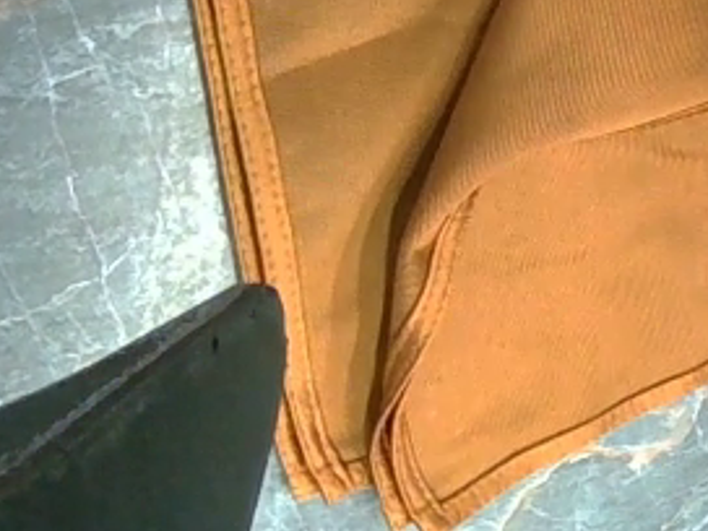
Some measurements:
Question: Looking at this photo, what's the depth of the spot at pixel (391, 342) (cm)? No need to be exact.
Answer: 30cm

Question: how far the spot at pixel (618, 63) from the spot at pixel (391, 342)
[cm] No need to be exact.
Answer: 9cm

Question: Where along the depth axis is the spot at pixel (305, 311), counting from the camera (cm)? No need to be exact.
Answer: 29cm

